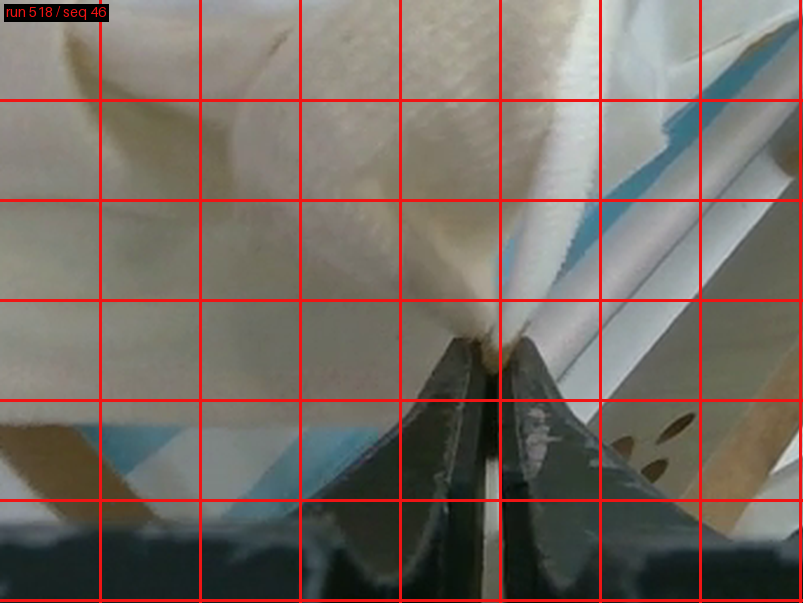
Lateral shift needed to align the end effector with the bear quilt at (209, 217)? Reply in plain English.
Just about 0.042 m to the left.
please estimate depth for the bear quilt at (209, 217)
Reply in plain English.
Depth: 0.140 m.
